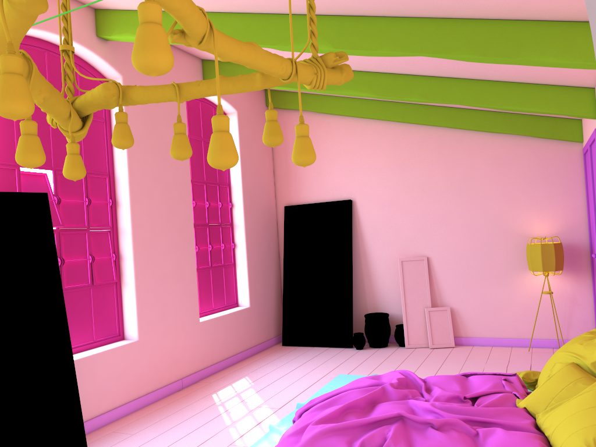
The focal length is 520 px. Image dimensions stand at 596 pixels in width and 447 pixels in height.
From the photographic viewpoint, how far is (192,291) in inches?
251

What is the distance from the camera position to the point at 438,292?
7446 mm

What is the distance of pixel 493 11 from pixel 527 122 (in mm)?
3716

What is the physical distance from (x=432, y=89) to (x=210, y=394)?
13.6ft

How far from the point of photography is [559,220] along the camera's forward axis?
6.77 metres

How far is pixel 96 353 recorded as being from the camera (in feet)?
16.3

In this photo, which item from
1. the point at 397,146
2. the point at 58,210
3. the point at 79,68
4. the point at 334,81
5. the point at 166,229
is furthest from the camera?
the point at 397,146

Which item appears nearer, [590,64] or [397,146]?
[590,64]

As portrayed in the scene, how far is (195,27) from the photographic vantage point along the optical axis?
160cm

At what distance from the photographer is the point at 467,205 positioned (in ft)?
23.8

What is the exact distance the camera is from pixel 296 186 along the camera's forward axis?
27.5 feet

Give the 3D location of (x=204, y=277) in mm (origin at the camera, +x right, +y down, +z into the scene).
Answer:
(-1264, 648, 6986)

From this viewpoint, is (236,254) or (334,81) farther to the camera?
(236,254)

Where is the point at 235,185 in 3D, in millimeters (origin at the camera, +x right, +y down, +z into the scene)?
(-927, -653, 7650)

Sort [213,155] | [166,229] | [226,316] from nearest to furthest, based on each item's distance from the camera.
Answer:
[213,155], [166,229], [226,316]

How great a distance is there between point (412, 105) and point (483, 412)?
4964 millimetres

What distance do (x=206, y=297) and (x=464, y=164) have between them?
4040 mm

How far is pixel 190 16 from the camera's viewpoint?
1.54m

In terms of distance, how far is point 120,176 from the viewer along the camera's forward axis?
555 cm

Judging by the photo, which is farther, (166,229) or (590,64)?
(166,229)

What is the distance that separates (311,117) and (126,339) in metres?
4.50

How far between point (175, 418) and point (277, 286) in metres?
3.61

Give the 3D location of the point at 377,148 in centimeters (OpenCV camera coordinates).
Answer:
(120, -122, 779)
